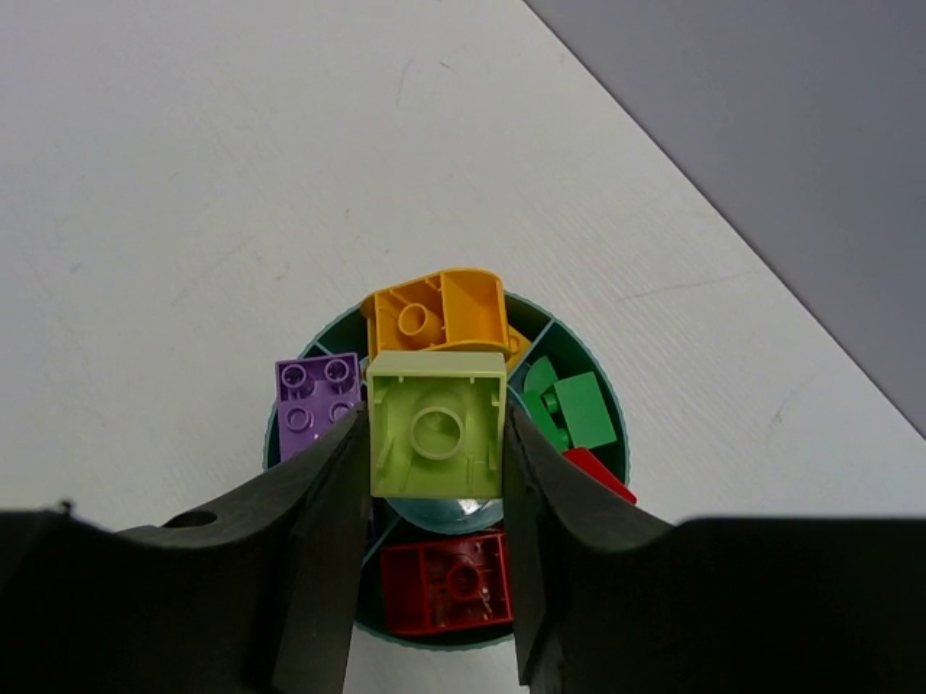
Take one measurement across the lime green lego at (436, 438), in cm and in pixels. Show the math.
Real size ≈ 3.6 cm
Opposite edges: (436, 352), (436, 498)
Size in the image = 498 - 352 = 146 px
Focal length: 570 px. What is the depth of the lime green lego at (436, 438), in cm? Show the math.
Depth = focal length * real size / size in the image = 570 * 3.6 / 146 = 14.1 cm
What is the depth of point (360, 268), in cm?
34.9
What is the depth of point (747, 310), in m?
0.36
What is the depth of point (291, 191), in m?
0.36
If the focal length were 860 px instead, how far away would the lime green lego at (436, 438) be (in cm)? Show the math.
Depth = focal length * real size / size in the image = 860 * 3.6 / 146 = 21.2 cm
